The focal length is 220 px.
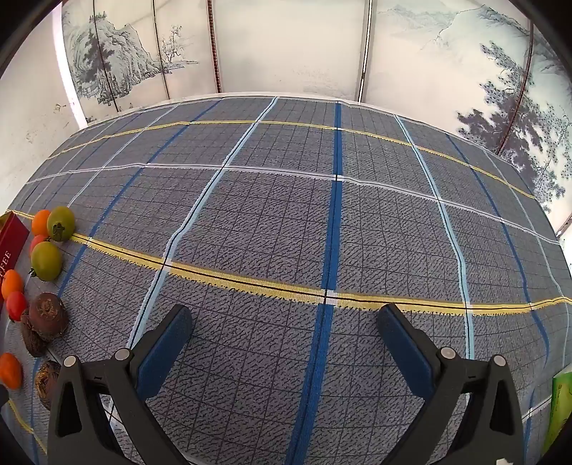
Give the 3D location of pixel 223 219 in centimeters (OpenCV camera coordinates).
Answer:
(-4.4, -1.7, 15.6)

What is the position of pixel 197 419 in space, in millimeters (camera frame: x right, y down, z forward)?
(-44, 90, 79)

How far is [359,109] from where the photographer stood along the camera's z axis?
0.303 meters

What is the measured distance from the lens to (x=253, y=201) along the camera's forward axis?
0.166m

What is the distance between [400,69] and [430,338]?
0.700m

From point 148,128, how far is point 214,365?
1.223ft

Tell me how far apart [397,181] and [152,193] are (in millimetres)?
233

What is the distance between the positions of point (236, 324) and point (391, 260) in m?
0.106

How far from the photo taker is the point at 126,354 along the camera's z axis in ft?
0.196

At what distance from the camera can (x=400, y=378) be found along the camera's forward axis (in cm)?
9.0

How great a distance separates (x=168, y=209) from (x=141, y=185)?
6.4cm

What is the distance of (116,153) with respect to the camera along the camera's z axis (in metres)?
0.243

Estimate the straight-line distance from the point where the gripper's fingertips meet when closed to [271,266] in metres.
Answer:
0.024

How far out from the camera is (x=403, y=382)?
8.9 cm

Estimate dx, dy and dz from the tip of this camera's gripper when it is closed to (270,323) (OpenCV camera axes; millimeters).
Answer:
(-8, 7, -16)

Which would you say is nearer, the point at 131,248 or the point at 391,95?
the point at 131,248

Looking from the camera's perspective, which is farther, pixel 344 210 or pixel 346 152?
pixel 346 152

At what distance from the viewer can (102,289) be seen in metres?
0.119

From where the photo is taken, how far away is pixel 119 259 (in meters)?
0.136

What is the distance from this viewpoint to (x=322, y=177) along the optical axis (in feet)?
0.609

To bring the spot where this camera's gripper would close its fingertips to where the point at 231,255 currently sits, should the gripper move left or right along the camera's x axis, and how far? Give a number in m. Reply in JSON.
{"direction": "left", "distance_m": 0.035}

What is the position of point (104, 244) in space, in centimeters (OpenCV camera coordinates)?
(-15.5, 0.1, 14.4)

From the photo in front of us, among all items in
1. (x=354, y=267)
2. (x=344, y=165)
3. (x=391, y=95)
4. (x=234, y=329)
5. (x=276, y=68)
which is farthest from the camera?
(x=276, y=68)

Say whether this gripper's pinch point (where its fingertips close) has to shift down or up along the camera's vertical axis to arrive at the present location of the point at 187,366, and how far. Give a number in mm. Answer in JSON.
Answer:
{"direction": "down", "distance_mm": 30}

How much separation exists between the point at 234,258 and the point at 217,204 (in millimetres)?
53

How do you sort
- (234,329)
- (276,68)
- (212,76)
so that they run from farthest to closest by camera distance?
(212,76)
(276,68)
(234,329)

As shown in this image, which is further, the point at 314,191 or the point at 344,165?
the point at 344,165
